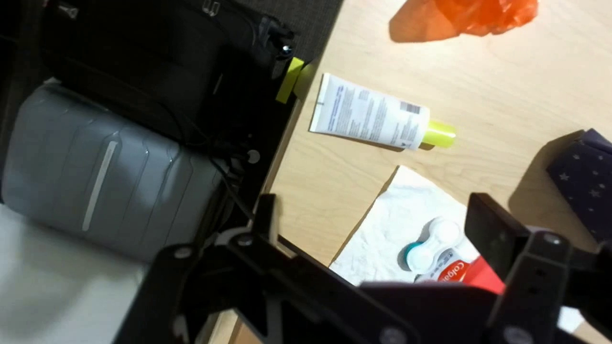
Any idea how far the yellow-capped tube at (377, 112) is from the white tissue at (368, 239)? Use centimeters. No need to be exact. Estimated: 13 centimeters.
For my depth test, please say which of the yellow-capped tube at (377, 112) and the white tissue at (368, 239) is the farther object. Farther: the white tissue
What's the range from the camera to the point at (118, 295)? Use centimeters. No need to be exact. I'd estimate 86 centimeters.
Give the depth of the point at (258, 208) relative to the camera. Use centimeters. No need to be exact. The point at (258, 208) sits about 14 centimeters away.
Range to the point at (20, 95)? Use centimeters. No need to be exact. 102 centimeters.
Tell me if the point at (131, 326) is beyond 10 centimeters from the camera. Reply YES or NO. NO
